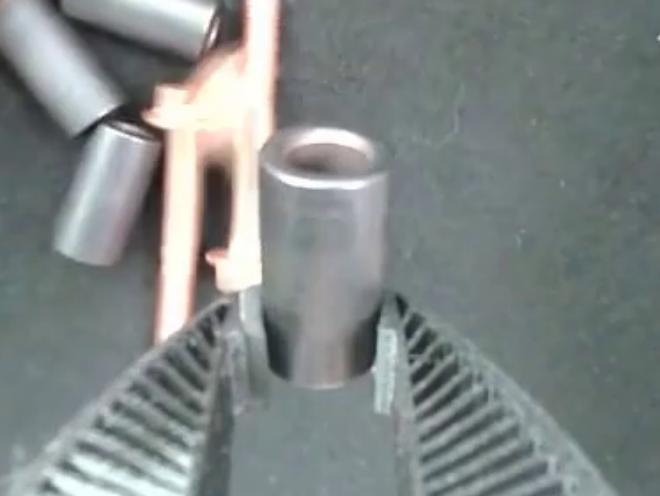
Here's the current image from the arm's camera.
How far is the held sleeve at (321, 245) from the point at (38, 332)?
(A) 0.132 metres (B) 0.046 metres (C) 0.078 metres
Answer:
A
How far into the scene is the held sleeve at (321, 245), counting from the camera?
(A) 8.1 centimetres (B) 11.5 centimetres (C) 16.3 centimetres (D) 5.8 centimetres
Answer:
B
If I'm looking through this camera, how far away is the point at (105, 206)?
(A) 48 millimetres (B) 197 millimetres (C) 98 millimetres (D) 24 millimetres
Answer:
B
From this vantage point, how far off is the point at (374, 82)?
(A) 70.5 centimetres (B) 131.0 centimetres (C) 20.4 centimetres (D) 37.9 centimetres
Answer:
C
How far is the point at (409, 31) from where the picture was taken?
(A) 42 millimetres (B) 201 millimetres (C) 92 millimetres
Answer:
B
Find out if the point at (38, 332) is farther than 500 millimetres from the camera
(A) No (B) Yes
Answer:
A
